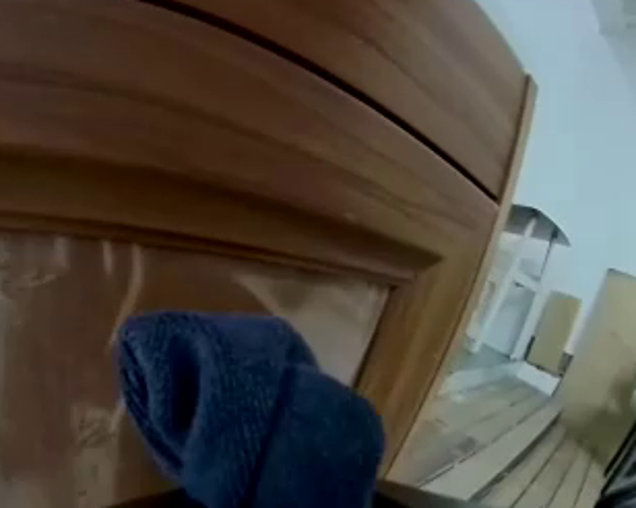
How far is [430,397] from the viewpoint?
0.156 m

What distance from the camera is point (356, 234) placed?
100 mm

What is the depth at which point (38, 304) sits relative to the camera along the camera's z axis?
5.5 centimetres

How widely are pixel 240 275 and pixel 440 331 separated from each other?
0.104 metres

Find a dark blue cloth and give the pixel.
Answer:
(248, 414)

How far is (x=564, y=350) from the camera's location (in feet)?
5.178

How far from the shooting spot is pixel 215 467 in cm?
5.3

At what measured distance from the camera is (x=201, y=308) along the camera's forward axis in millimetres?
81

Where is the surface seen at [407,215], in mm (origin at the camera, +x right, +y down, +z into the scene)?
(31, -14, 111)

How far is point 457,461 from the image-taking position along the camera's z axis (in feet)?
2.225

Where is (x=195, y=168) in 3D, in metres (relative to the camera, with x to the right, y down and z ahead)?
(-0.026, -0.020, 0.067)

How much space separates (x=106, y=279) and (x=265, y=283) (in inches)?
1.73

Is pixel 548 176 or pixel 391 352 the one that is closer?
pixel 391 352

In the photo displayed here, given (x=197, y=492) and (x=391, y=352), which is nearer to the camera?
(x=197, y=492)

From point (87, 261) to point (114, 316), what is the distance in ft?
0.051

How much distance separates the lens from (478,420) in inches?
37.13

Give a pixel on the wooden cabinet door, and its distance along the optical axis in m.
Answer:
(27,321), 0.054 m

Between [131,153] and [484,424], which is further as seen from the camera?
[484,424]

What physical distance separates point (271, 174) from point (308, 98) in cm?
2.2
